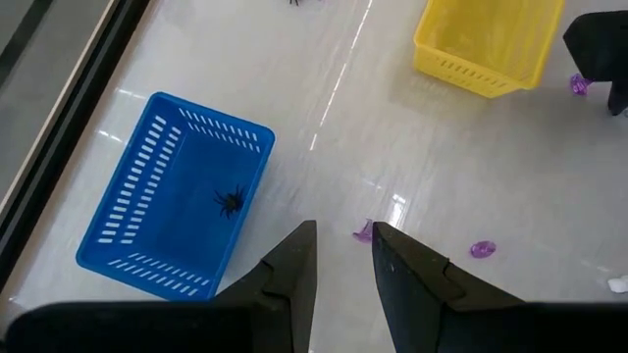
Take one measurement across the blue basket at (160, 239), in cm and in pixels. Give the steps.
Physical size ≈ 15.2 cm
Opposite edges: (140, 288), (210, 109)
Size in the image = √((210 - 140)² + (288 - 109)²) = 192 px
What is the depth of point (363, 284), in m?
0.30
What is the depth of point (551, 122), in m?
0.32
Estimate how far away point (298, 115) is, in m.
0.33
